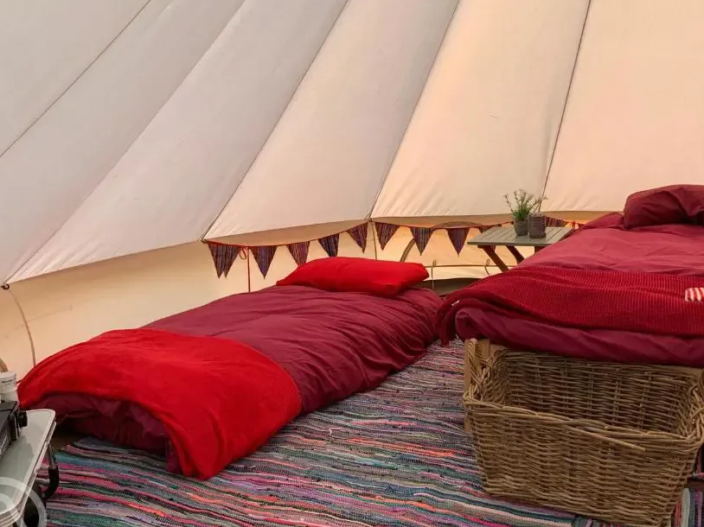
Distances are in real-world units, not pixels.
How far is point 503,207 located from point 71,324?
257cm

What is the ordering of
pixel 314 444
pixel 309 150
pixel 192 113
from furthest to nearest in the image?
pixel 309 150 → pixel 192 113 → pixel 314 444

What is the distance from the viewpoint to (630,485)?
1.60 m

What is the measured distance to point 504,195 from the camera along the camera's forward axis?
13.5 feet

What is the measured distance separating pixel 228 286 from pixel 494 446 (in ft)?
7.34

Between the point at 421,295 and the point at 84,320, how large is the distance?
1.55 metres

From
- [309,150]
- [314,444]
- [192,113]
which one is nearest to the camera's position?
[314,444]

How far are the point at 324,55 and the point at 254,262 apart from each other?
118 centimetres

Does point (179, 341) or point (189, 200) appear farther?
point (189, 200)

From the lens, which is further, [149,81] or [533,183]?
[533,183]

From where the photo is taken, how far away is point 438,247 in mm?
4375

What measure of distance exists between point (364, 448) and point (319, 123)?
6.29 ft

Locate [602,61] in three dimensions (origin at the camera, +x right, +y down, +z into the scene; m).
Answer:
(1.38, -1.11, 3.72)

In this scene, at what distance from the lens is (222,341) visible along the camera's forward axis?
247 cm

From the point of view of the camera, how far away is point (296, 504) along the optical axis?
1.81 meters

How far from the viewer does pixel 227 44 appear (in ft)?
9.13

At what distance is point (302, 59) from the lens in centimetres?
314

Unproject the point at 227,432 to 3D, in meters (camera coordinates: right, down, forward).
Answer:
(-0.36, 0.50, 2.01)

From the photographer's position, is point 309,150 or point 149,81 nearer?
point 149,81

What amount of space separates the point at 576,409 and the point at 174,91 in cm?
181

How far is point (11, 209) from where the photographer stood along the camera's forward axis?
93.4 inches

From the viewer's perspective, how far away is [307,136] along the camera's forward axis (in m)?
3.54

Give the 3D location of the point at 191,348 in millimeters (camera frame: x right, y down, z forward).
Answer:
(-564, 300, 2412)
